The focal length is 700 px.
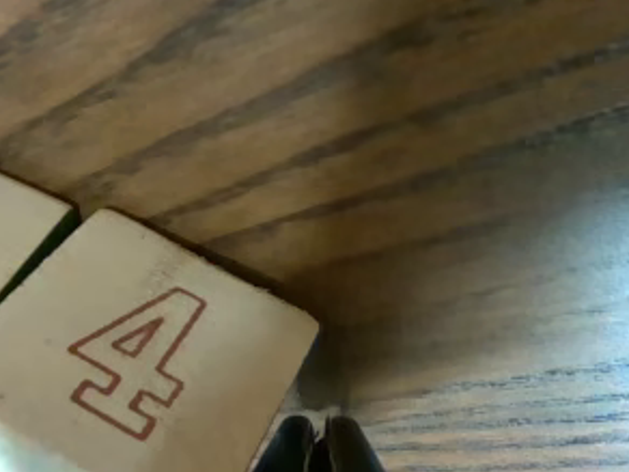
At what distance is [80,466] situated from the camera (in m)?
0.067

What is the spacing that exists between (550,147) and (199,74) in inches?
1.38

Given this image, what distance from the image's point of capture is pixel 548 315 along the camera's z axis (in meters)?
0.079

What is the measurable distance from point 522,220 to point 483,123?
0.012m

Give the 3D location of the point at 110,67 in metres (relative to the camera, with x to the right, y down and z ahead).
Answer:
(-0.021, -0.018, 0.073)

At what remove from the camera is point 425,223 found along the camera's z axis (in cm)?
7.5

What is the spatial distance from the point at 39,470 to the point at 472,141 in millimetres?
52

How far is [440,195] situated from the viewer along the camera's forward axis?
72mm

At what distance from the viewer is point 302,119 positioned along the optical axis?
71 mm

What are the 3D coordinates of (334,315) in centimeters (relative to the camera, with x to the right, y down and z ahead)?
(0.3, 1.0, 8.9)

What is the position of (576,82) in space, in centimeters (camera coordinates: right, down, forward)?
(2.3, -1.3, 6.1)

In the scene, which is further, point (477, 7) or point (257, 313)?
point (257, 313)

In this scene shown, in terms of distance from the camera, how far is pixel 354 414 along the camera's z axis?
0.332 ft

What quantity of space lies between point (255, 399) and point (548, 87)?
4.3 centimetres

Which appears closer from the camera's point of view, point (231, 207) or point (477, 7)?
point (477, 7)

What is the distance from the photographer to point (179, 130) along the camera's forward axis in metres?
0.076

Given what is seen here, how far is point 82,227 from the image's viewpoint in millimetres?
84

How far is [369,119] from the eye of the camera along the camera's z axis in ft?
0.225
